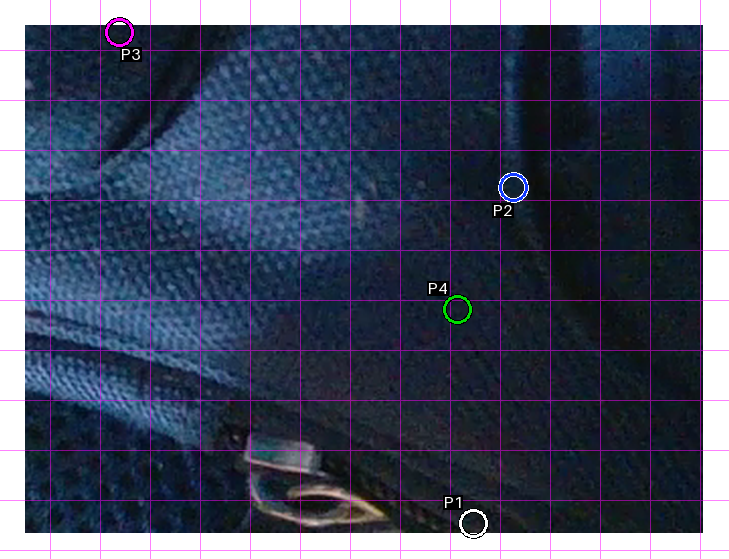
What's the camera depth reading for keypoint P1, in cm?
7.4 centimetres

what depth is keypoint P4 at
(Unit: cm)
6.7 centimetres

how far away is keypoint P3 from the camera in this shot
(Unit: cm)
6.0 centimetres

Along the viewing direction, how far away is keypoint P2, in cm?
6.4 centimetres

